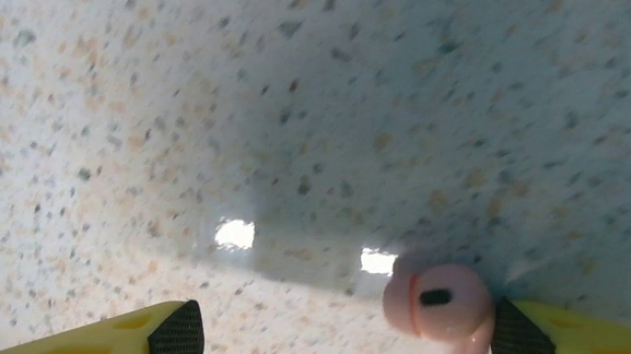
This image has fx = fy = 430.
Input: How far are the pincers' tips from the pink earbud at (439, 307)? Roughly is fine.
Output: 2 centimetres
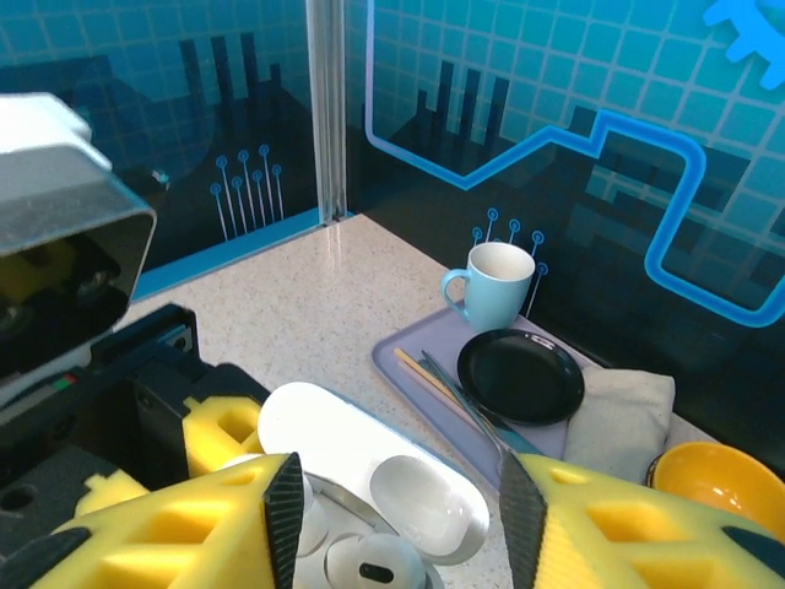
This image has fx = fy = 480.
Input: How far are the pincers' tips from the case at (368, 454)? Roughly is fine.
Output: 2 centimetres
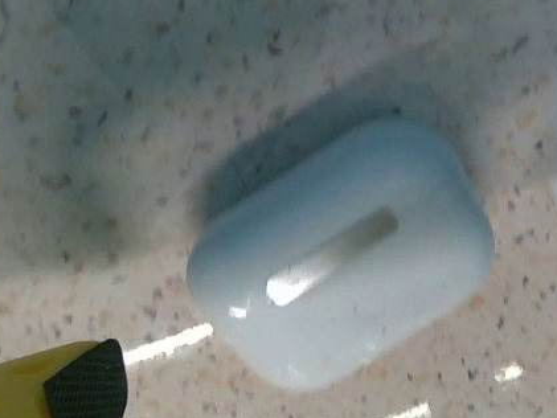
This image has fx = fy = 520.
Input: How far are the pincers' tips from the white charging case at (342, 269)? Roughly is fine.
Output: 2 centimetres
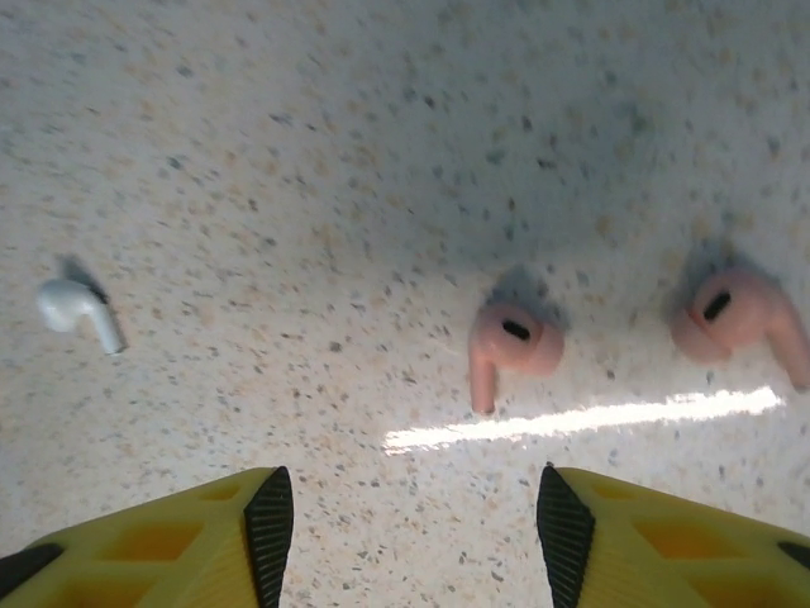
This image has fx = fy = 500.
Input: How far are the pincers' tips from the white earbud at (77, 309)? Roughly is fine.
Output: 14 centimetres
